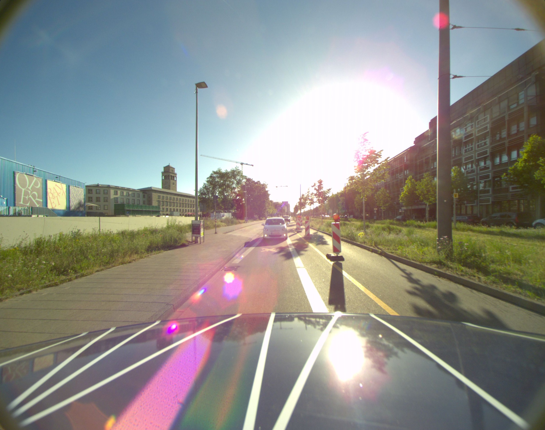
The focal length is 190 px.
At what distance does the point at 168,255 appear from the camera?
310 inches

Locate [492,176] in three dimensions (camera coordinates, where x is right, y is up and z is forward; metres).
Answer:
(36.00, 6.61, 31.42)

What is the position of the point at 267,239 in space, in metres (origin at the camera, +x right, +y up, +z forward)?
(-0.41, -1.46, 12.31)

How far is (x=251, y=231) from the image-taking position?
824 inches

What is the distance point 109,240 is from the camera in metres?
7.90

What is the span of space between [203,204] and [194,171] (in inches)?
2725

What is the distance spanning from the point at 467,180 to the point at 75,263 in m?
43.5

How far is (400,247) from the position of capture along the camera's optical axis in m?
8.25

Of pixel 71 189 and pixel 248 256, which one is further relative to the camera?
pixel 71 189

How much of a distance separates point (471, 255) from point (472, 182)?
34.4 m

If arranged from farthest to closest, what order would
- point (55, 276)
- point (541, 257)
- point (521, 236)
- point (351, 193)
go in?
point (351, 193) → point (521, 236) → point (541, 257) → point (55, 276)

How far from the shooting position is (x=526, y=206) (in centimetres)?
2757

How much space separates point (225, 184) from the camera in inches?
2994

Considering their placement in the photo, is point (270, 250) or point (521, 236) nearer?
point (270, 250)

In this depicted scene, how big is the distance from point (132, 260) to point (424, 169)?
65503 millimetres

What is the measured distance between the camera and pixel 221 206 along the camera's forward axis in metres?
78.5

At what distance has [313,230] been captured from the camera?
67.4 ft

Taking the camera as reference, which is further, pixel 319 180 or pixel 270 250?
pixel 319 180

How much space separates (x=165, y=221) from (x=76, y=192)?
33.1 meters

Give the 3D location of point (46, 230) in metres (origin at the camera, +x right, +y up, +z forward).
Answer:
(-8.92, -0.54, 7.50)

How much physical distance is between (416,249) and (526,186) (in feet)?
95.1

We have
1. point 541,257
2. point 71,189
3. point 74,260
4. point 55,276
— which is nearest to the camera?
point 55,276

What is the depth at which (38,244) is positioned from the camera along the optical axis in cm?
642
